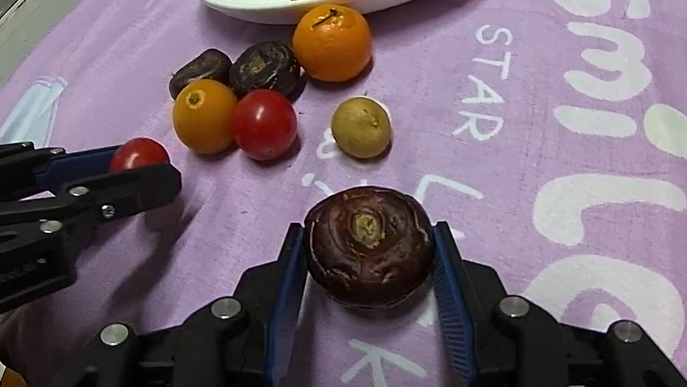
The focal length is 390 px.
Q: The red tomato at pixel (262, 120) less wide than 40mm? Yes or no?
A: yes
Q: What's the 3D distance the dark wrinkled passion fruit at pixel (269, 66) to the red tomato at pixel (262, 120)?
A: about 40mm
